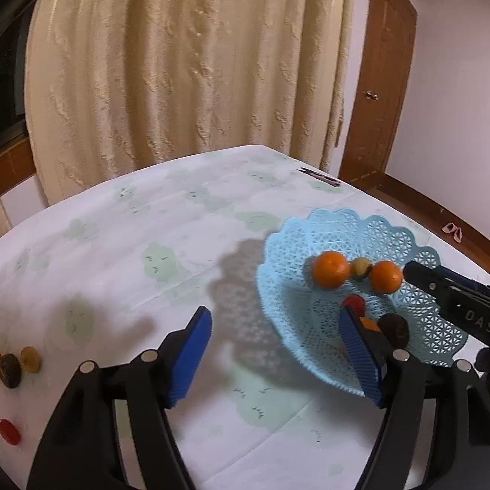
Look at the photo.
Between the orange fruit seen at (330, 271) and the dark round fruit seen at (393, 325), the lens is nearest to the dark round fruit.
The physical width of the orange fruit seen at (330, 271) comes out to 4.0 cm.
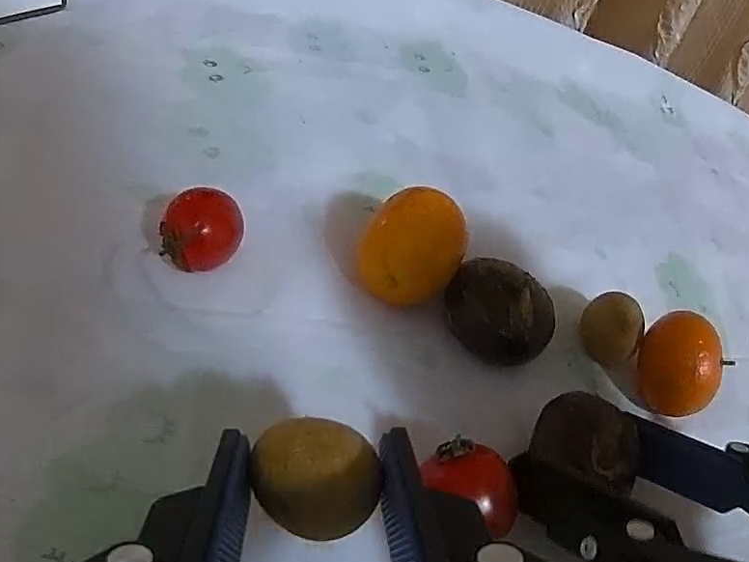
Between the dark fruit seen at (500, 313) and the yellow-green fruit seen at (312, 469), the lens is nearest to the yellow-green fruit.
The physical width of the dark fruit seen at (500, 313) comes out to 4.0 cm.
